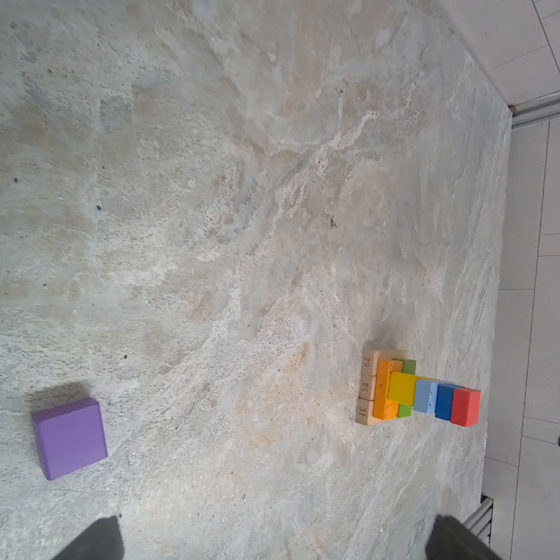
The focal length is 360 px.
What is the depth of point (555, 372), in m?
0.681
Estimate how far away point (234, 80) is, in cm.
25.1
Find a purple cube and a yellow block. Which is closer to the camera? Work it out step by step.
Purple cube: at (67, 426), depth ≈ 18.1 cm
Yellow block: at (402, 381), depth ≈ 36.3 cm
Comparison: 18.1 < 36.3
Answer: purple cube
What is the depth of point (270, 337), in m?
0.292
